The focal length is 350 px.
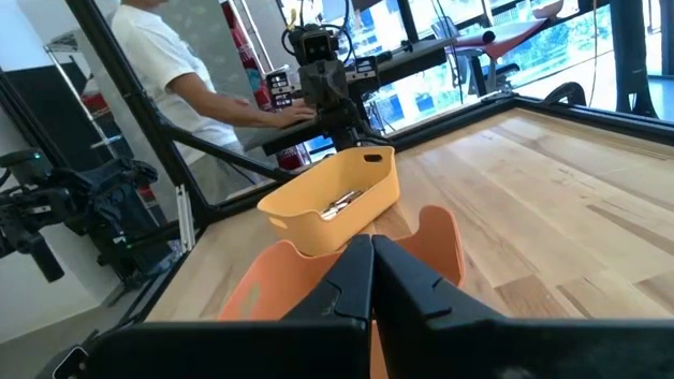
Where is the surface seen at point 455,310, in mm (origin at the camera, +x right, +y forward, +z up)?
(21, 61, -21)

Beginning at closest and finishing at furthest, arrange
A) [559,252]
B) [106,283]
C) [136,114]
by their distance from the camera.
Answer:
[559,252]
[136,114]
[106,283]

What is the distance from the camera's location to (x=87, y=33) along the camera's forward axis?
620 mm

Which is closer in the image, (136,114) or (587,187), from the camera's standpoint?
(587,187)

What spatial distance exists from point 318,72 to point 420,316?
0.501m

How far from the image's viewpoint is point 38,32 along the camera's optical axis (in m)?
2.306

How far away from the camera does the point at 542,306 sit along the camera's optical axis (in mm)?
278

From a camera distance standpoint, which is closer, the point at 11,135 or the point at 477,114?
the point at 477,114

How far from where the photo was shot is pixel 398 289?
72 mm

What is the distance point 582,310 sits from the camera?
0.858 feet

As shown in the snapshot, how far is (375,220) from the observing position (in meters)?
0.509

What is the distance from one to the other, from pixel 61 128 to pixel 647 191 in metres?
2.931

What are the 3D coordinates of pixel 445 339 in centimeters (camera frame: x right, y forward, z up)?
(1.6, 5.1, -2.2)

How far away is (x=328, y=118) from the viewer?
69.1 cm

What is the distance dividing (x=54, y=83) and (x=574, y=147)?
9.293ft

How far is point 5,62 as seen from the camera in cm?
218.7

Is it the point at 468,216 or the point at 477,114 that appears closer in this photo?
the point at 468,216

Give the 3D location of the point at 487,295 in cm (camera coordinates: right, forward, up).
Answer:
(13.4, 30.9, -9.5)

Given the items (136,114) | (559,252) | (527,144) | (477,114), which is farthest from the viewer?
(477,114)

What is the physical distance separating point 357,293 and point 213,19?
6.206 feet

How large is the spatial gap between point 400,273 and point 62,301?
9.938ft

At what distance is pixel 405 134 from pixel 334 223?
39.9 centimetres

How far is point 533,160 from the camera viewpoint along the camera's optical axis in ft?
1.622
